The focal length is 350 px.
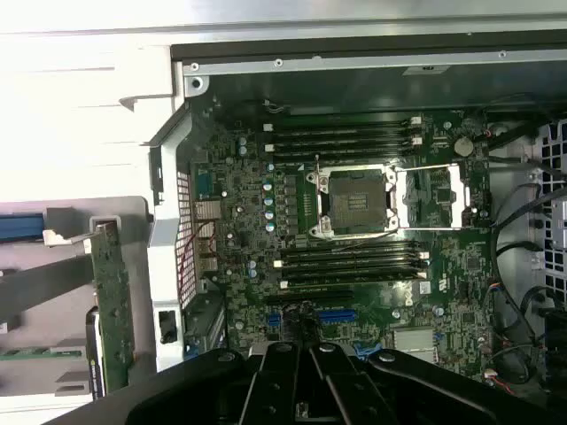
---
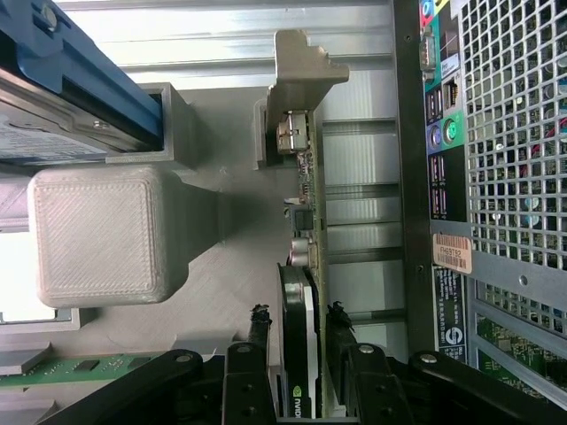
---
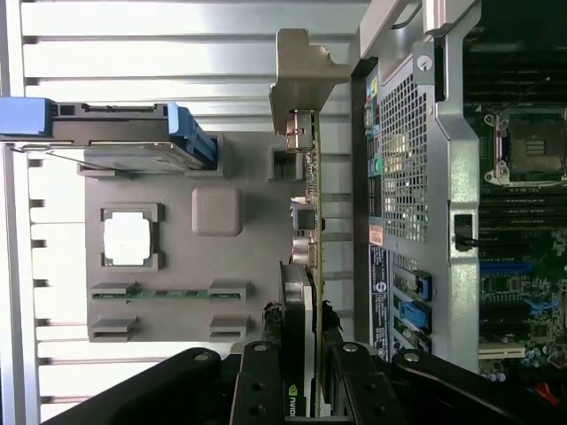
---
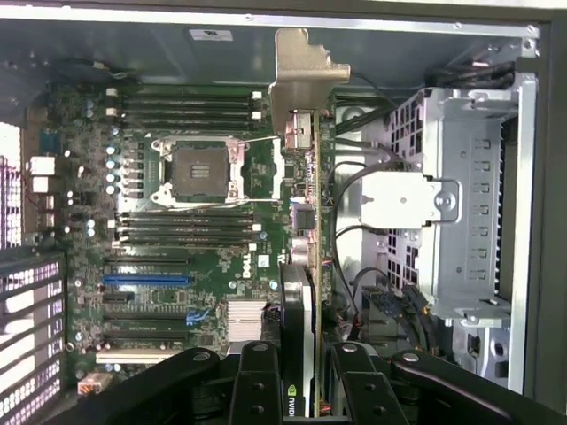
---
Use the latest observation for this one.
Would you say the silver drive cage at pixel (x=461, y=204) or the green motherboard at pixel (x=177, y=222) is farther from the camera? green motherboard
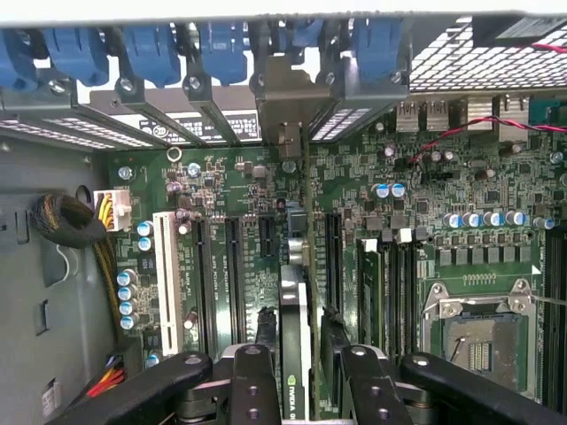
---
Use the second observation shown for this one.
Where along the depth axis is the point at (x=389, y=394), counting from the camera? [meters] 0.08
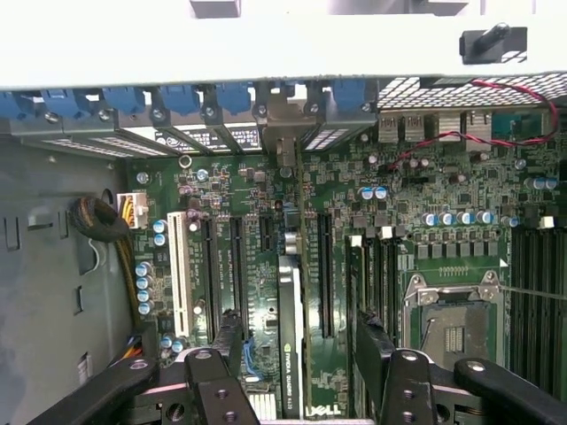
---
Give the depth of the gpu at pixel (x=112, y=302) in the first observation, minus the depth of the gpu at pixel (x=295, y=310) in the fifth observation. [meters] 0.18
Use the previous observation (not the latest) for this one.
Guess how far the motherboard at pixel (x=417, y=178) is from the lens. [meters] 0.22
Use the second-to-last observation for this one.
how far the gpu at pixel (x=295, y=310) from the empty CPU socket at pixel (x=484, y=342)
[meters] 0.16
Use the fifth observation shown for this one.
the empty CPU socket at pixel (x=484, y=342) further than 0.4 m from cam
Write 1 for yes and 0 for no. 0
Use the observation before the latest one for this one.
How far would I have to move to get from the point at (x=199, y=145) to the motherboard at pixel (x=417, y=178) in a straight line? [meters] 0.13
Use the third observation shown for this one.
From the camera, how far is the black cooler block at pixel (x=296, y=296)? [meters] 0.13
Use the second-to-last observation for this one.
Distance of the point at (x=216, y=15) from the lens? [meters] 0.06
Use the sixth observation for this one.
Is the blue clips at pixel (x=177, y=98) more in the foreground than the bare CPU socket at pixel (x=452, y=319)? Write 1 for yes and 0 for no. 1
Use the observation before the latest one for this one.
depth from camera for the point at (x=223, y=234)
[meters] 0.22
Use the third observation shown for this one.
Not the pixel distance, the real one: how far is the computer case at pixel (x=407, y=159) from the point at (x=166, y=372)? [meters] 0.21
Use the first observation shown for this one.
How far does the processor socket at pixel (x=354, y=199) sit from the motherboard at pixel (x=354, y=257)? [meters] 0.06
